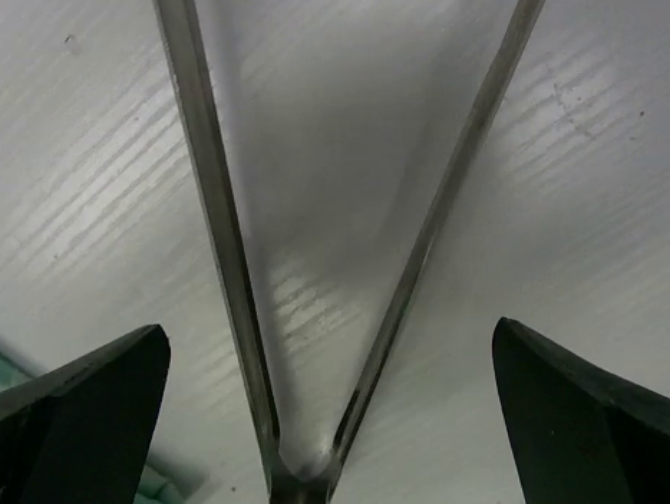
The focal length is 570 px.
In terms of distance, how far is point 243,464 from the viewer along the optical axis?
7.81 inches

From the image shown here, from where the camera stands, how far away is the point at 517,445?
0.131m

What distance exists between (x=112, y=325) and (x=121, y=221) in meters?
0.035

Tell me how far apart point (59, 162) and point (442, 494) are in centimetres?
16.6

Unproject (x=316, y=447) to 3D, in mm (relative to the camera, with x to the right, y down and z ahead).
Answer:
(-6, 67, 194)

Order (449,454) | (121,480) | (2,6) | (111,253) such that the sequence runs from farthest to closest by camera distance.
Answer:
1. (449,454)
2. (111,253)
3. (2,6)
4. (121,480)

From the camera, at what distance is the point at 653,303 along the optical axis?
0.170 metres

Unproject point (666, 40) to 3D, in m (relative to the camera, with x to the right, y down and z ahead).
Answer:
(0.086, -0.055, 0.144)

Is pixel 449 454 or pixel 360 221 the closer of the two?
pixel 360 221

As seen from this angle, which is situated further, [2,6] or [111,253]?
[111,253]

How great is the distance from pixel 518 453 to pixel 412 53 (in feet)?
0.337

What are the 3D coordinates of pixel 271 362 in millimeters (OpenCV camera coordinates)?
(-20, 36, 183)

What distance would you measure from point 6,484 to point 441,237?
12.1cm

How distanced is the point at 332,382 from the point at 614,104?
11.7cm

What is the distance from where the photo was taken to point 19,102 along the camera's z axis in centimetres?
15.8

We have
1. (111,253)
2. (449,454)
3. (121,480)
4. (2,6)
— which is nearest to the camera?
(121,480)

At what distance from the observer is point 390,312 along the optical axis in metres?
0.175

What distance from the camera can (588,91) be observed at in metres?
0.149

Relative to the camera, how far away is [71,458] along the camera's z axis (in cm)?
9.9

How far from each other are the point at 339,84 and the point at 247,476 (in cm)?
13.7

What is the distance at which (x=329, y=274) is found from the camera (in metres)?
0.172

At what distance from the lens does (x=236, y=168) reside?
0.529 feet

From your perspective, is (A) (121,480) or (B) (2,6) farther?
(B) (2,6)
